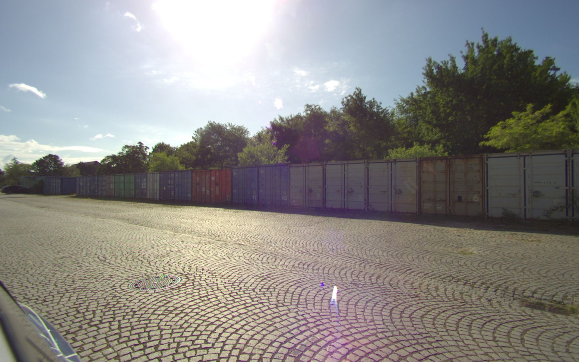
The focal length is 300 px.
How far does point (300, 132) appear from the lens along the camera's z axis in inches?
1778

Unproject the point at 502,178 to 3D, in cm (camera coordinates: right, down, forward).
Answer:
(822, -4, 1134)

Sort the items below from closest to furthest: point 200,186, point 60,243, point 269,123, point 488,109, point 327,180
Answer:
point 60,243 < point 327,180 < point 200,186 < point 488,109 < point 269,123

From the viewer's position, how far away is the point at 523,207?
10.9 metres

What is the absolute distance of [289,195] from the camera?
17.8 metres

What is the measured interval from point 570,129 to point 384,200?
884 cm

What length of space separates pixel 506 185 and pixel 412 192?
133 inches

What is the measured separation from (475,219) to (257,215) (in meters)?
9.17

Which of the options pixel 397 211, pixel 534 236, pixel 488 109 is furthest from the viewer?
pixel 488 109

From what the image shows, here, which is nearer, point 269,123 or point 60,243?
point 60,243

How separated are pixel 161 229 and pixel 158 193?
18213 mm

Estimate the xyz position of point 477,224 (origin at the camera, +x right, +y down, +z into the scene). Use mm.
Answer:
(6808, 1521, 10646)

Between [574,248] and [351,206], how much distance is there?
909cm

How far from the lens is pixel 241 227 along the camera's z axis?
10589 mm

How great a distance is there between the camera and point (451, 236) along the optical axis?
8506 millimetres

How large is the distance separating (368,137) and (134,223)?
27.9 metres

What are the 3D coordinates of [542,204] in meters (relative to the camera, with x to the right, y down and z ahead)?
(9.08, 0.82, 10.61)

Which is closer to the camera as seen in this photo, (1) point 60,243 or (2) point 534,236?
(1) point 60,243

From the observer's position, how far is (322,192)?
1623cm

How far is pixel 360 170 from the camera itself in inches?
591

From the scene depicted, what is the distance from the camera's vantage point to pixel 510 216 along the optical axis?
11.0 metres

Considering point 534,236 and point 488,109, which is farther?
point 488,109

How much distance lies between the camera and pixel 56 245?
7.30 metres
